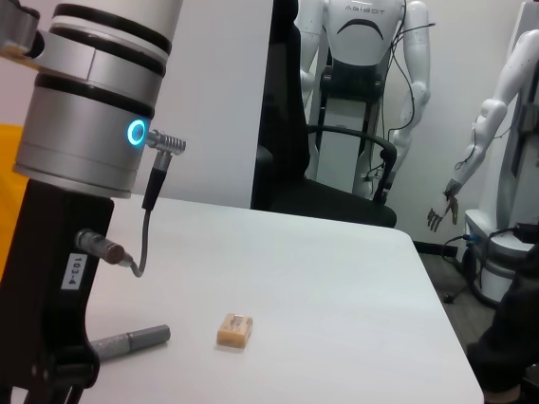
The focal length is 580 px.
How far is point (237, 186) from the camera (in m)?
0.87
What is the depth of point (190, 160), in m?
0.85
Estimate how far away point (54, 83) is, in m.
0.26
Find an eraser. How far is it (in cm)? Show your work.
Location: (234, 329)
Endpoints: (220, 328), (250, 333)
Apparent span = √((250 - 220)² + (333 - 328)²) = 30 px
Actual span ≈ 2.4 cm
Depth = focal length · actual span / apparent span = 580 · 2.4 / 30 = 46.4 cm
